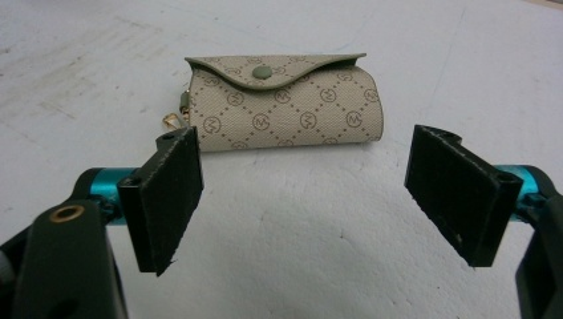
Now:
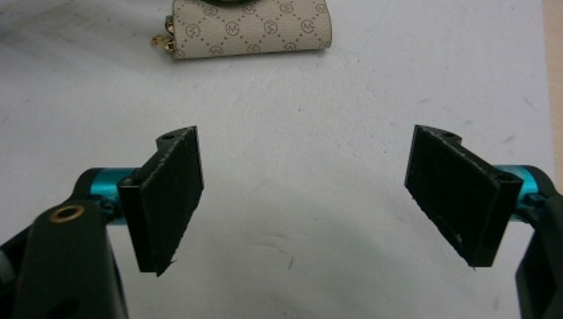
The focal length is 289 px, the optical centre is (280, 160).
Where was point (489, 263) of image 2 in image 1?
on the gripper
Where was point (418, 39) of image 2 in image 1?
[484, 125]
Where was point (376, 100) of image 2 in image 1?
hidden
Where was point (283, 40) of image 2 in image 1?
[323, 135]
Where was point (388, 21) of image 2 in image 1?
[445, 98]
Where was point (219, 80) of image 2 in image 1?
[242, 184]
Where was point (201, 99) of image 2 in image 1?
[218, 213]
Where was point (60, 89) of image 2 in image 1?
[50, 191]
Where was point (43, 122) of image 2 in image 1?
hidden
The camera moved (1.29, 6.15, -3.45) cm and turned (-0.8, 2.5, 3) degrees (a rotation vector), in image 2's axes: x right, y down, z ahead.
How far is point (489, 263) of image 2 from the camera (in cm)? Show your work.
Match in image 1: it moves with the camera, so can't triangulate
Estimated depth ≈ 7.7 cm
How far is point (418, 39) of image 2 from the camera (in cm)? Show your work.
Match in image 1: (484, 125)
Lens distortion: small
With the camera's turn undone = (484, 125) rotated by (0.8, -2.5, -3) degrees = (464, 112)
Shift in y = 112 - 39 = 73 px
Pixels from centre = 112 - 160 = -48 px
Depth = (focal length · move down - pixels from centre · move ahead) / shift = (289 · 6.15 - (-48) · (-3.45)) / 73 = (1777.35 - 165.6) / 73 = 1611.75 / 73 = 22.1 cm
